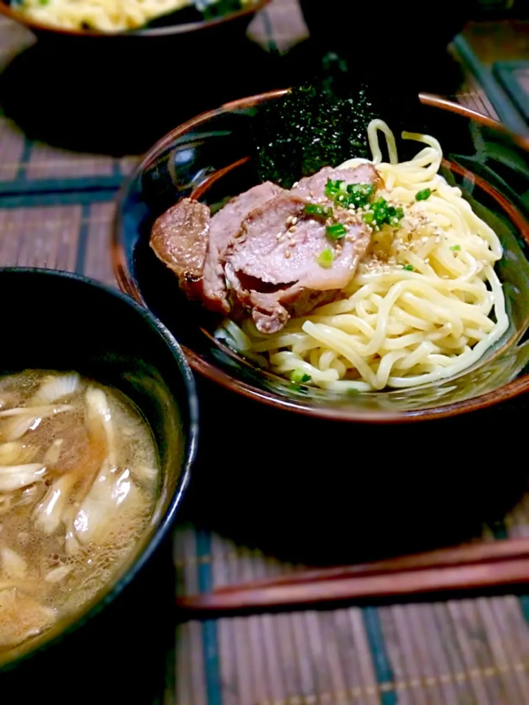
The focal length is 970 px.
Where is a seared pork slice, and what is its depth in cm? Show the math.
Position in the image: (290, 260)
Edges: (233, 292), (360, 221)
Span in the image = √((360 - 233)² + (292 - 221)²) = 145 px
True span ≈ 7.0 cm
Depth = focal length · true span / span in the image = 970 · 7.0 / 145 = 46.8 cm
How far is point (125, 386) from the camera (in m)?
0.413
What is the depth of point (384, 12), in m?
0.578
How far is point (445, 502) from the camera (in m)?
0.423
